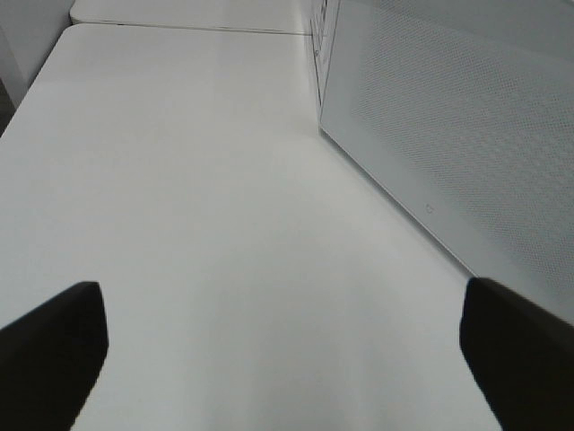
The worktop @ <224, 224> sits 41.8 centimetres from the camera.
The spot at <534, 257> sits 32.6 centimetres from the camera.
The spot at <148, 153> sits 48.0 centimetres from the camera.
The spot at <225, 263> sits 38.8 centimetres from the camera.
